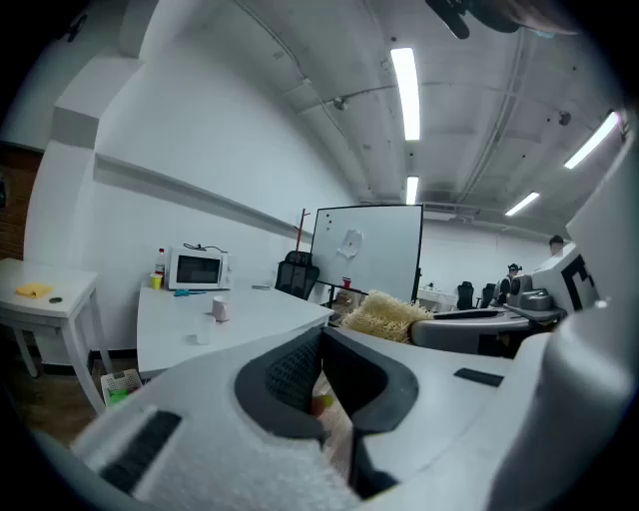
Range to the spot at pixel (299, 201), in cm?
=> Looks like 203.1 cm.
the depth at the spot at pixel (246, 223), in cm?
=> It's 153.7 cm away.
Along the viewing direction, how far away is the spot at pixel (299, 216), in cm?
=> Roughly 206.7 cm from the viewpoint.
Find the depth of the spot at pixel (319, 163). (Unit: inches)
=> Close to 91.1 in.
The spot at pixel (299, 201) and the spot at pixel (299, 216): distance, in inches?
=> Straight line: 8.3 in.
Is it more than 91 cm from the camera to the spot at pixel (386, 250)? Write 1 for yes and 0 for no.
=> 1
